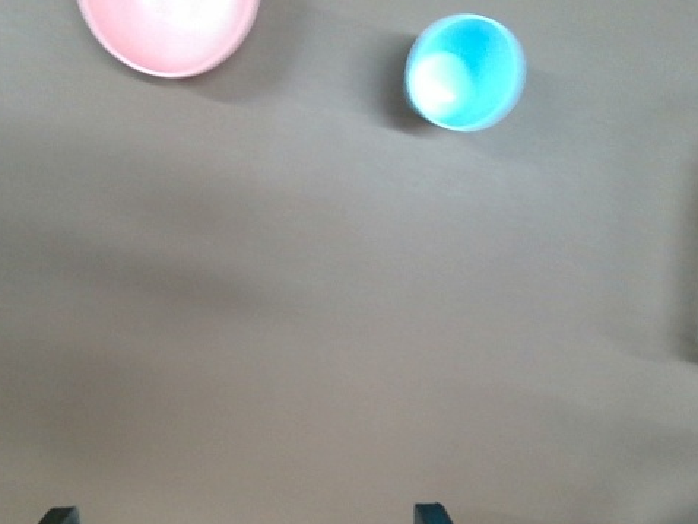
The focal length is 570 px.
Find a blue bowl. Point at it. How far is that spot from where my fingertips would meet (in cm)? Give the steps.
Where the fingertips would meet: at (249, 511), depth: about 16.4 cm
Blue bowl: at (466, 66), depth: about 45.2 cm
Ahead = object depth - fingertip depth = 45.2 - 16.4 = 28.8 cm
Right of the fingertips: about 15.5 cm
Down from the fingertips: about -25.3 cm
Total distance = sqrt(ahead^2 + right^2 + down^2) = sqrt(28.8^2 + 15.5^2 + (-25.3)^2) = 41.3 cm
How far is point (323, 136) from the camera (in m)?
0.482
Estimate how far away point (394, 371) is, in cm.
53.6
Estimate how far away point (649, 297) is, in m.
0.504
